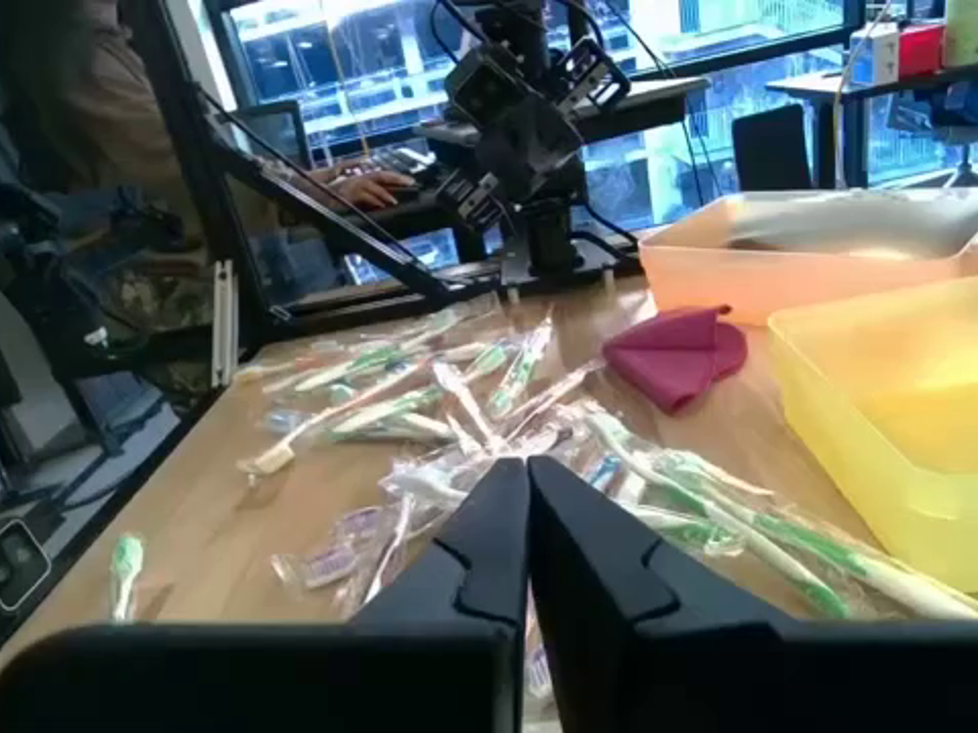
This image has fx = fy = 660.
> How much further along its pointing direction must the tool tip go to reach the level of the magenta cloth at x=683, y=349? Round it.
approximately 0.39 m
> What's the approach-axis offset to the yellow bin at x=944, y=377 from the fingertips? Round it.
approximately 0.28 m
> Do we move right or left to line up with the magenta cloth at x=683, y=349?
right
